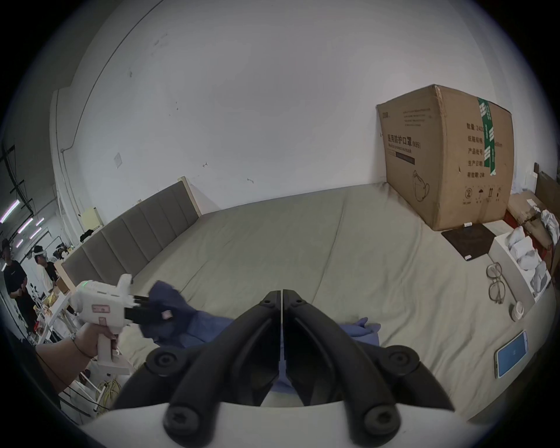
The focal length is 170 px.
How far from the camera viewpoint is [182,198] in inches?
47.04

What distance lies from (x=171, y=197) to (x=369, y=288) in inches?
52.73

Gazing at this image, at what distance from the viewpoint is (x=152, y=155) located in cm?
120.8

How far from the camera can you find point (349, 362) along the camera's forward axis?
4.2cm

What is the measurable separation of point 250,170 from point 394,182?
3.094 ft

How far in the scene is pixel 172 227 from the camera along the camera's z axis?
1070mm

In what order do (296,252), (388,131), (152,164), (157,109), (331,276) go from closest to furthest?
(331,276) → (296,252) → (388,131) → (157,109) → (152,164)

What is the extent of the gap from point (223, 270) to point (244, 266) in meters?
0.08

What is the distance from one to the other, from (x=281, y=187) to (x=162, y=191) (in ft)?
2.94

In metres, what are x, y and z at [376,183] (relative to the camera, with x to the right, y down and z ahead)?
(0.624, -0.265, 0.933)

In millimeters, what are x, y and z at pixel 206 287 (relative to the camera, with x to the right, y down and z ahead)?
(-254, 221, 513)

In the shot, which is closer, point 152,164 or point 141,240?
point 141,240

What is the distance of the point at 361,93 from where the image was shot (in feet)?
2.29

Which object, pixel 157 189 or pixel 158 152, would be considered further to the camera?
pixel 157 189

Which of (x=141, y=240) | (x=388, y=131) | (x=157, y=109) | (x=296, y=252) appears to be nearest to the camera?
(x=296, y=252)

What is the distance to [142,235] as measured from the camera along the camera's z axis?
0.82 metres

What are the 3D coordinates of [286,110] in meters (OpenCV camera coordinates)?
(0.042, -0.702, 0.861)

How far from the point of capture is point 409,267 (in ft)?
1.16

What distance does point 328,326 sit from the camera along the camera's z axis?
66 millimetres

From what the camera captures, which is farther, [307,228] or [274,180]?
[274,180]

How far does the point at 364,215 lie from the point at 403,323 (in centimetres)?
47.9

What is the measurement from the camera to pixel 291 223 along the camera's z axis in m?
0.76

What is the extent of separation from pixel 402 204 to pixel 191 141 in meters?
1.46
